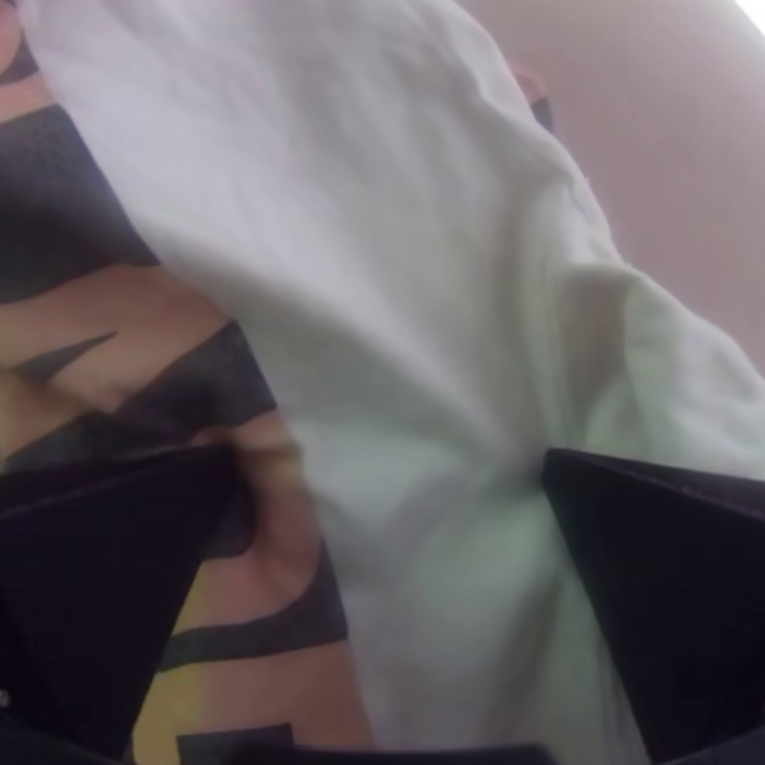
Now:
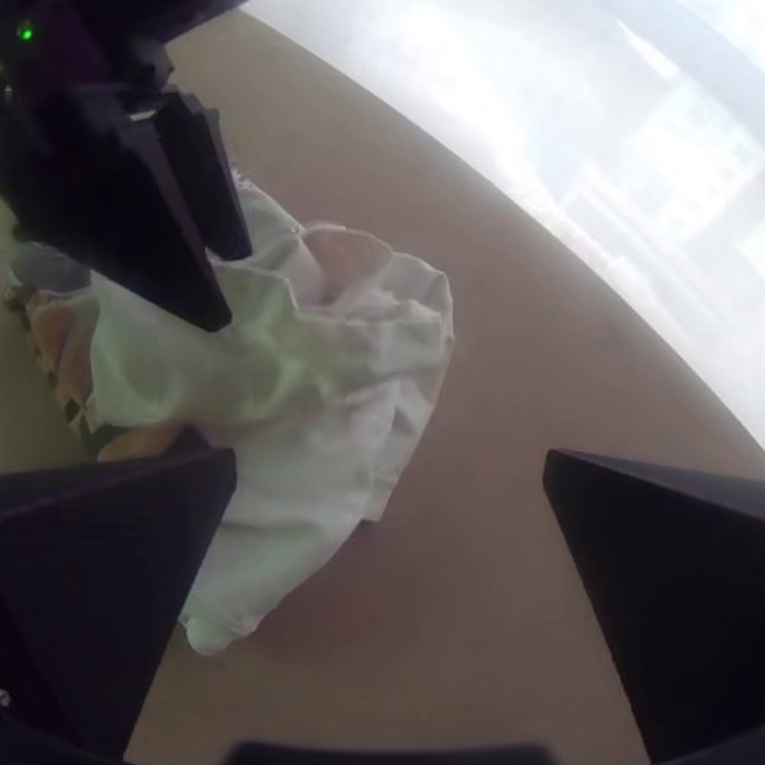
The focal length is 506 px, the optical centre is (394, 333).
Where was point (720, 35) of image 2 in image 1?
out of view
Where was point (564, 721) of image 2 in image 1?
out of view
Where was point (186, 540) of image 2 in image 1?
on the gripper
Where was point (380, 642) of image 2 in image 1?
out of view
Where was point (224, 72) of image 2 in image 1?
out of view
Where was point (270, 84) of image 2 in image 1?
out of view
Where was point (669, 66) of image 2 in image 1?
out of view
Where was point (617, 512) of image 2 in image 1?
on the gripper
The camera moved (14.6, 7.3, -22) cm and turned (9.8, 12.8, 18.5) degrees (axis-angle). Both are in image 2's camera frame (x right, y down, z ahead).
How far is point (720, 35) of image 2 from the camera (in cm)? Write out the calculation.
Match in image 1: out of view, so can't triangulate
Estimated depth ≈ 37.9 cm
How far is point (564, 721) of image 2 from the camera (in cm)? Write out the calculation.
Match in image 1: out of view, so can't triangulate
Estimated depth ≈ 26.3 cm
